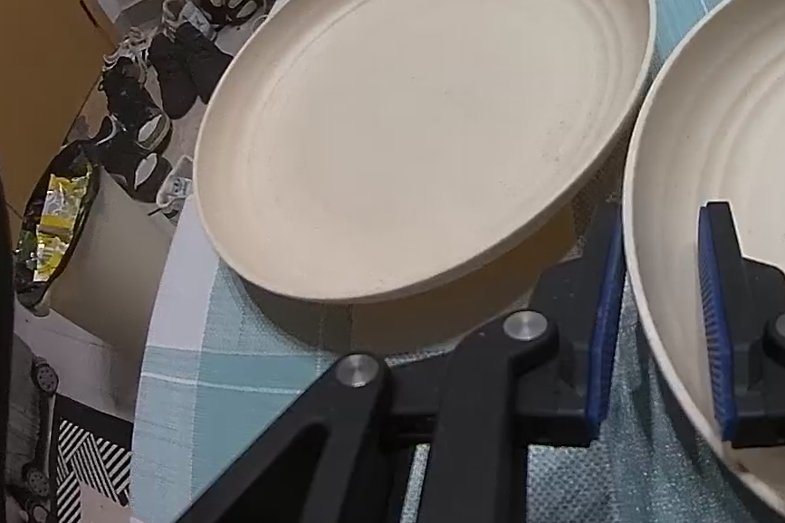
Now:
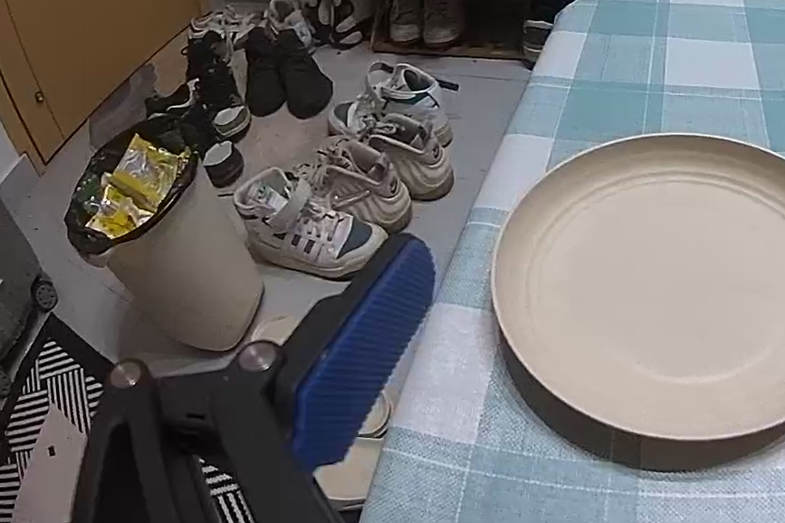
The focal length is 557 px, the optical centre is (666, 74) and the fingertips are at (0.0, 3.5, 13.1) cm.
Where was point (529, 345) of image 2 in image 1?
[229, 231]
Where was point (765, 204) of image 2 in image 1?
out of view
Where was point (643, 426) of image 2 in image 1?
[351, 293]
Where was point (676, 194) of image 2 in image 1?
out of view
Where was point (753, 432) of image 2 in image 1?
[479, 269]
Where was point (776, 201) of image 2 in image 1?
out of view
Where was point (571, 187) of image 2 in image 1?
[304, 28]
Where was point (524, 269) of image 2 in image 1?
[248, 136]
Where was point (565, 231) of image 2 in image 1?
[290, 81]
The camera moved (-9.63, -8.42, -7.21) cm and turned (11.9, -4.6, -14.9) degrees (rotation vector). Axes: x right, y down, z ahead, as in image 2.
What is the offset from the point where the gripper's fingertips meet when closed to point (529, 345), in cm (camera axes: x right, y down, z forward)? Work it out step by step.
Same point in image 1: (229, 231)
Lens distortion: too large to triangulate
Estimated depth ≈ 23.0 cm
Right of the camera ≈ -6.3 cm
Down from the camera ≈ 12.5 cm
Offset = (right, down, depth) − fingertips = (-6.3, 12.5, 23.0) − (0.0, 3.5, 13.1) = (-6.3, 9.0, 9.9) cm
Between the fingers? no
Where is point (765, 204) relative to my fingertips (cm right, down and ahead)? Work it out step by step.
Same point in image 1: out of view, so can't triangulate
Estimated depth ≈ 32.8 cm
Right of the camera ≈ 6.0 cm
Down from the camera ≈ 7.9 cm
Offset = (right, down, depth) − fingertips = (6.0, 7.9, 32.8) − (0.0, 3.5, 13.1) = (6.0, 4.4, 19.7) cm
Between the fingers? no
